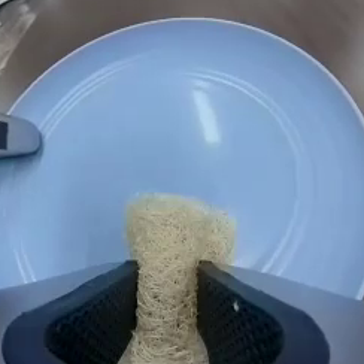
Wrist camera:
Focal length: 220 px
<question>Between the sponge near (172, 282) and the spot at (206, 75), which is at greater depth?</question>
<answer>the spot at (206, 75)</answer>
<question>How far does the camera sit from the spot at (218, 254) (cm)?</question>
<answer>11.5 centimeters</answer>
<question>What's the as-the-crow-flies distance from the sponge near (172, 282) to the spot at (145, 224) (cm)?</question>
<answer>3.1 centimeters</answer>
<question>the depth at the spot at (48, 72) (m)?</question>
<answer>0.154 meters</answer>
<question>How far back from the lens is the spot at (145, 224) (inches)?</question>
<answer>4.3 inches</answer>
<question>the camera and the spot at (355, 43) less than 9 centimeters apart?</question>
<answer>no</answer>
